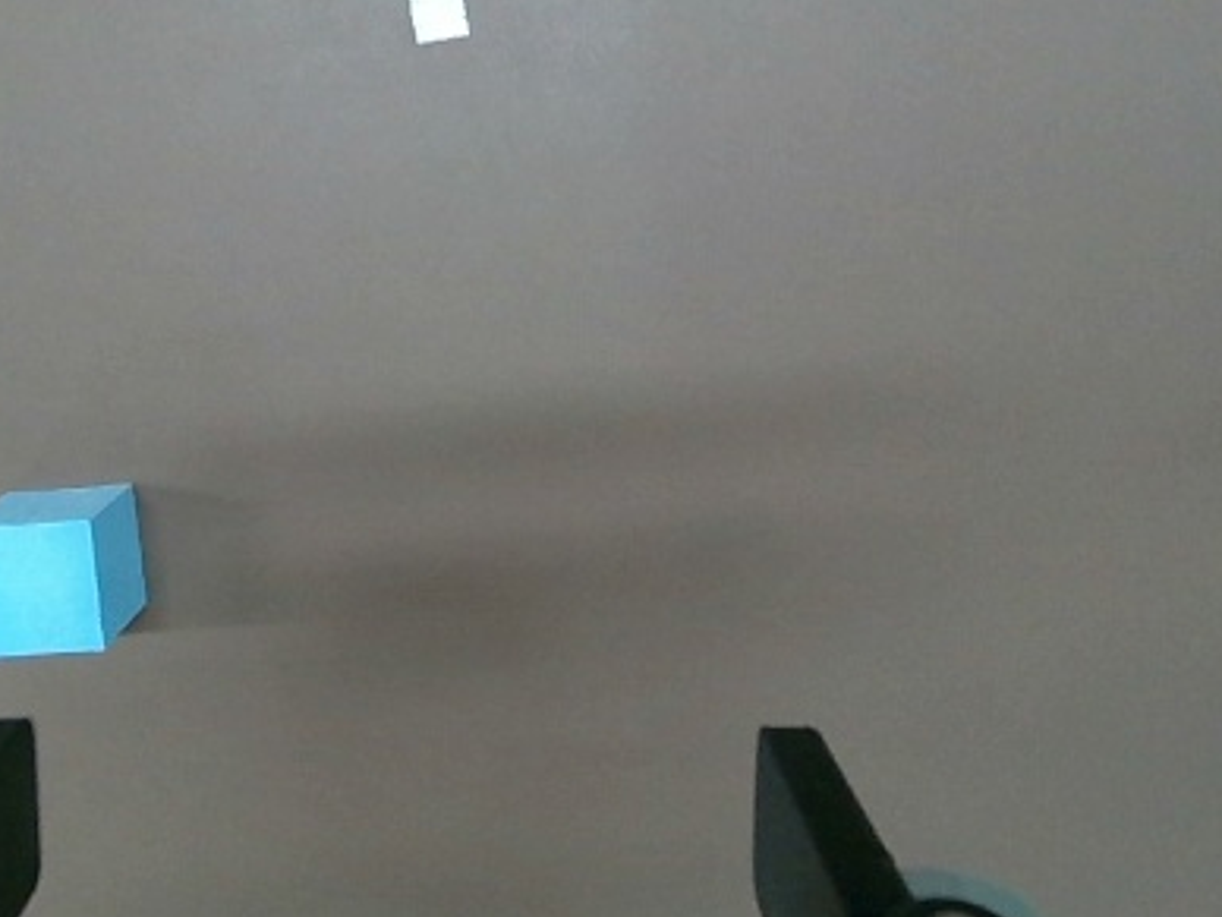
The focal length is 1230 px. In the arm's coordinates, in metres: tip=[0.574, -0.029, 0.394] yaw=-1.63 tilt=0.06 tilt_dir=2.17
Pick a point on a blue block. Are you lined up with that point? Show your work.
Blue block: at (51, 581)
Going straight down, the gripper lands at: (498, 314)
Offset right in the picture: about -0.191 m
Offset up in the picture: about -0.104 m
Picture right, in the arm's axes = (cos(yaw), sin(yaw)) = (cos(-1.63), sin(-1.63)) = (-0.059, -0.998)
Picture up, in the arm's axes = (-sin(yaw), cos(yaw)) = (0.998, -0.059)
Move = offset right * picture right + offset up * picture up = -0.191 * (-0.059, -0.998) + (-0.104) * (0.998, -0.059) = (-0.093, 0.197) m
New position = tip + move = (0.574, -0.029) + (-0.093, 0.197) = (0.481, 0.168) m
Distance to move = sqrt((-0.093)^2 + 0.197^2) = 0.218 m
Lined up (within 0.02 m)? 0.218 >= 0.02, so no
